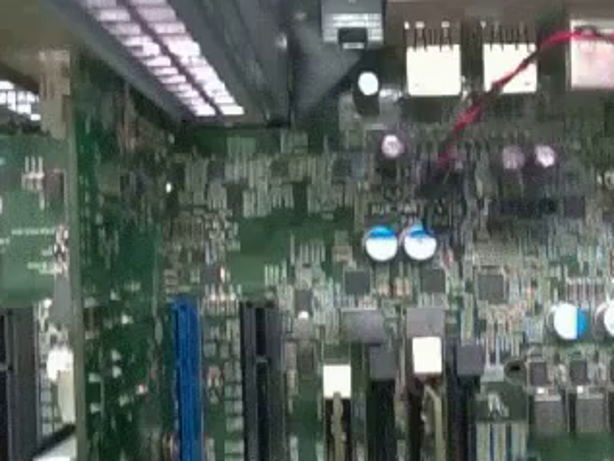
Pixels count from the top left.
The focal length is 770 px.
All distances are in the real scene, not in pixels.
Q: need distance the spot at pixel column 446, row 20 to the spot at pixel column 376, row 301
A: Approximately 0.069 m.
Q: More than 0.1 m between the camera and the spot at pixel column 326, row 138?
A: Yes.
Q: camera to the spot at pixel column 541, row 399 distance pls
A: Approximately 0.181 m.
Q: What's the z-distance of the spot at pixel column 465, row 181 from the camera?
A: Approximately 0.191 m.
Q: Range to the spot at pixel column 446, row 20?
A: Approximately 0.169 m.
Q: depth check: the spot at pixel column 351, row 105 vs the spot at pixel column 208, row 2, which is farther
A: The spot at pixel column 351, row 105.
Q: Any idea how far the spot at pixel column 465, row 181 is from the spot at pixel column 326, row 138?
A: Approximately 0.037 m.
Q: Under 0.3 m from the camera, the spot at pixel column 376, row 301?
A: Yes.
